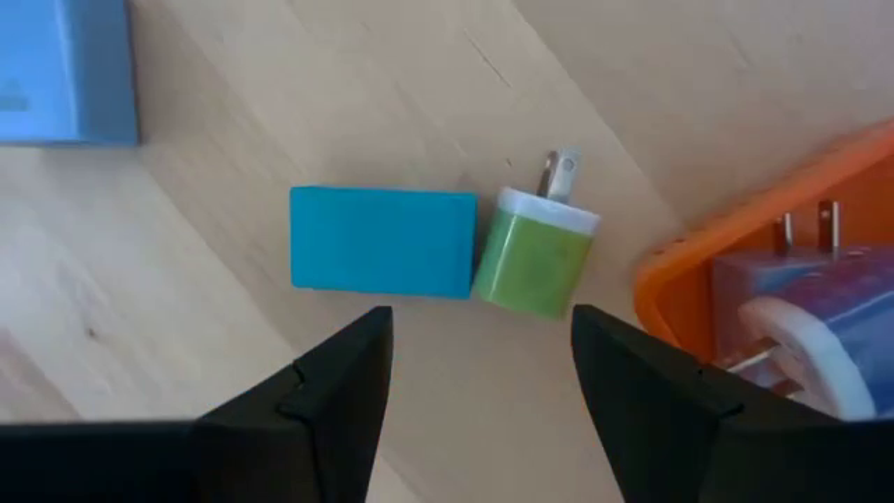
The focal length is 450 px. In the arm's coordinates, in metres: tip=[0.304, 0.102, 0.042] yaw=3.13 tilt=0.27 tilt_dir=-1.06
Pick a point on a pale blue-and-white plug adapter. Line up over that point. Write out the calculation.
Pale blue-and-white plug adapter: at (796, 302)
Going straight down, the gripper lands at: (492, 299)
Gap right in the image ≈ 0.077 m
Gap up in the image ≈ 0.005 m
Image right, in the arm's axes = (cos(yaw), sin(yaw)) = (cos(3.13), sin(3.13)) = (-1.000, 0.012)
Image up, in the arm's axes = (-sin(yaw), cos(yaw)) = (-0.012, -1.000)
Move = gap right × image right + gap up × image up = 0.077 × (-1.000, 0.012) + 0.005 × (-0.012, -1.000) = (-0.077, -0.004) m
Goal = tip + move = (0.304, 0.102) + (-0.077, -0.004) = (0.227, 0.098) m
Distance to move = √((-0.077)² + (-0.004)²) = 0.077 m
Lined up before moving (within 0.02 m)? 0.077 ≥ 0.02, so no
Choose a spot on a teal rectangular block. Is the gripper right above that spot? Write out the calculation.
Teal rectangular block: at (383, 241)
Going straight down, the gripper lands at: (492, 299)
Gap right in the image ≈ -0.036 m
Gap up in the image ≈ 0.016 m
Image right, in the arm's axes = (cos(yaw), sin(yaw)) = (cos(3.13), sin(3.13)) = (-1.000, 0.012)
Image up, in the arm's axes = (-sin(yaw), cos(yaw)) = (-0.012, -1.000)
Move = gap right × image right + gap up × image up = -0.036 × (-1.000, 0.012) + 0.016 × (-0.012, -1.000) = (0.036, -0.016) m
Goal = tip + move = (0.304, 0.102) + (0.036, -0.016) = (0.340, 0.086) m
Distance to move = √(0.036² + (-0.016)²) = 0.039 m
Lined up (within 0.02 m)? 0.039 ≥ 0.02, so no
